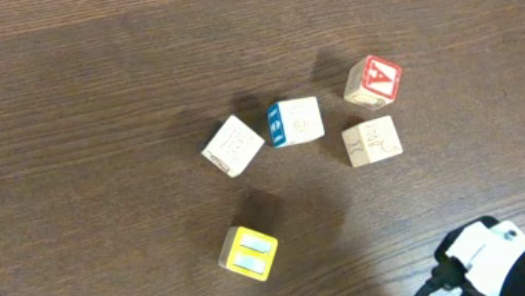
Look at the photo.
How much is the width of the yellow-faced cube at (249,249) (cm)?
Approx. 3.5 cm.
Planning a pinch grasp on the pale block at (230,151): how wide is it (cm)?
Approx. 3.0 cm.
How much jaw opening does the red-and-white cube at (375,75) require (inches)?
Approx. 1.5 in.
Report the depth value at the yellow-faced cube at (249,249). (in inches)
Approx. 12.1 in.
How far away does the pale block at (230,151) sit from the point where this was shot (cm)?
Approx. 31.5 cm.
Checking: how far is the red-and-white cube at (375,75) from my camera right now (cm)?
Approx. 35.1 cm.
